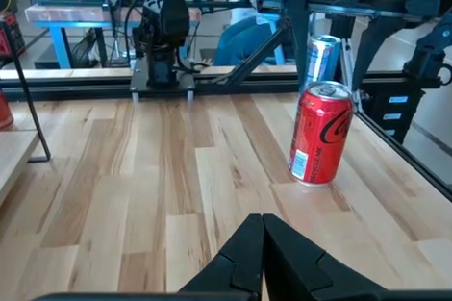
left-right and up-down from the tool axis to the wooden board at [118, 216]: Left by 14cm, down by 11cm.
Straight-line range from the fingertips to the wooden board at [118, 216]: 28cm.
